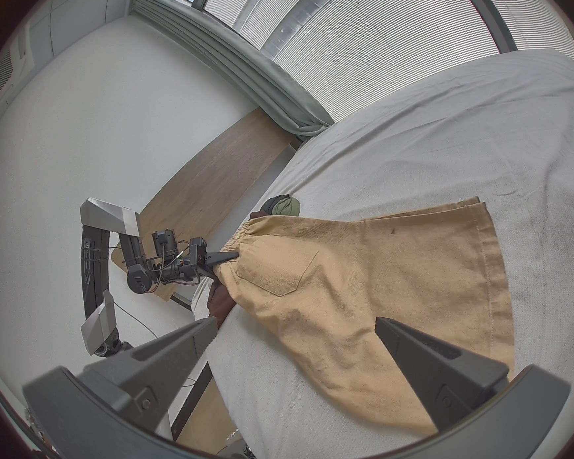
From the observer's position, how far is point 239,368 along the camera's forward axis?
27.1cm

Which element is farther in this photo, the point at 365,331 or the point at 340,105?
the point at 340,105

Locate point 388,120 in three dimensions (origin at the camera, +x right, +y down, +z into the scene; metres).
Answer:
(0.340, -0.377, 0.467)

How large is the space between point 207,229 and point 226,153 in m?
0.51

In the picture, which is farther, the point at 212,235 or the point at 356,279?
the point at 212,235

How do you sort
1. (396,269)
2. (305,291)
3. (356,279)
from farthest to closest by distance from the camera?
(305,291) > (356,279) > (396,269)

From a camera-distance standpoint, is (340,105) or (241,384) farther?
(340,105)

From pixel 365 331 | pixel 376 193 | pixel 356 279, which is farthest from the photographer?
pixel 376 193

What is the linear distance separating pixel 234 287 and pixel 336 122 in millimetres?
1277

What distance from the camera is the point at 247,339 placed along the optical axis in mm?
315

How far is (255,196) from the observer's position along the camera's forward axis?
1.10 meters

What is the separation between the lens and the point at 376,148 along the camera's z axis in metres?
0.43

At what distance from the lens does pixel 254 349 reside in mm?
281

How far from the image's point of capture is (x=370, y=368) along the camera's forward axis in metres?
0.13

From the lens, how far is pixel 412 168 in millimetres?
277

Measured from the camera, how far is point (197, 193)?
3.001ft

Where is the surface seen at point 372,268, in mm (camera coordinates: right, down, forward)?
(116, 53, 214)

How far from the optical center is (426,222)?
0.19 metres

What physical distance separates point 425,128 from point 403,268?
15.17 inches

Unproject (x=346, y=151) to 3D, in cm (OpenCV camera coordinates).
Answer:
(21.0, -28.1, 55.9)

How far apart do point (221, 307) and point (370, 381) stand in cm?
45.2

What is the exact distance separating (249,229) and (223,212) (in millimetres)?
646

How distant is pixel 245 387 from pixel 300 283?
0.22 meters
